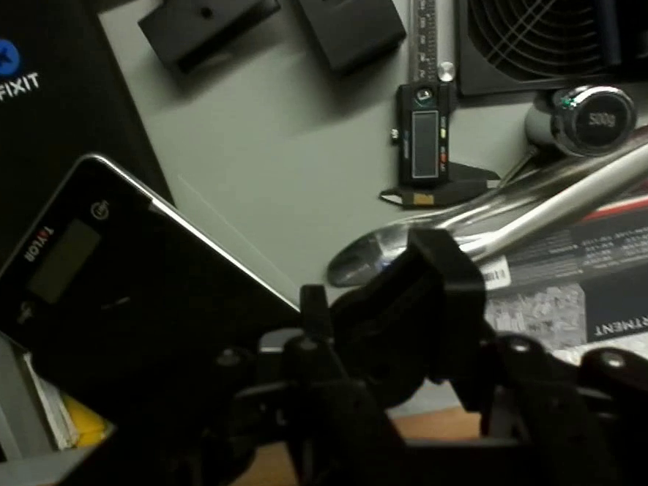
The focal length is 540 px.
### Camera-to-slotted block near (352, 27) range?
1: 137.9cm 2: 29.5cm 3: 298.2cm 4: 63.8cm
2

### Say which is nearer to the lens: the drilled block near (212, 29) or the spot at (501, 394).
1: the spot at (501, 394) 2: the drilled block near (212, 29)
1

### how far away is the spot at (501, 394) from the drilled block near (212, 29)
1: 50.0cm 2: 93.1cm 3: 14.4cm 4: 26.8cm
4

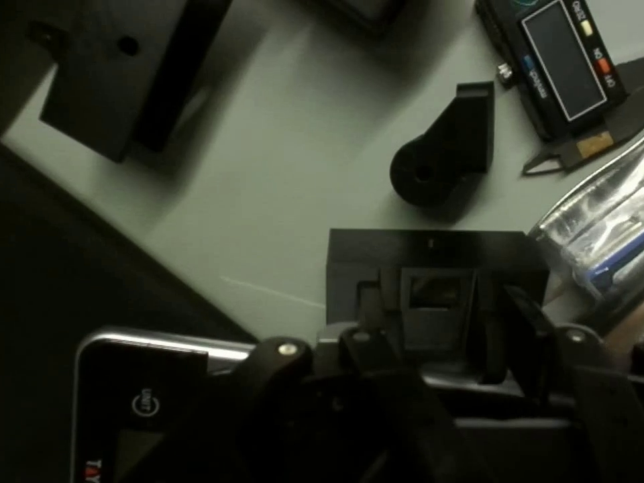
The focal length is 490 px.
### Camera-to-spot at (292, 228) range?
1: 11.4cm 2: 21.9cm
2

### Say which is nearer to the lens: the digital caliper near (567, 64) or the silver-edged scale near (113, 383).
1: the silver-edged scale 2: the digital caliper
2

### how far away is the spot at (351, 215) from the spot at (478, 184)
1: 3.5cm 2: 8.6cm 3: 2.3cm 4: 5.5cm
4

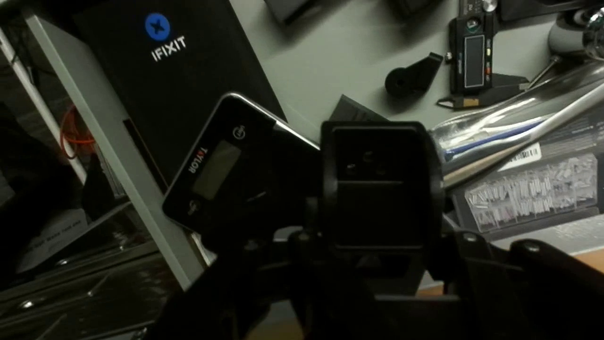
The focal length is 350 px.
### Camera-to-black Taylor scale near (245, 175) range?
1: 56.1cm 2: 95.3cm 3: 33.0cm
3

### Say which is nearer to the lens: the spot at (432, 42) or the spot at (33, 317).
1: the spot at (432, 42) 2: the spot at (33, 317)
1

### how far away is the iFixit case near (184, 66) from the black Taylor scale near (245, 175)
1: 11.2cm 2: 3.7cm 3: 5.4cm 4: 7.7cm
1

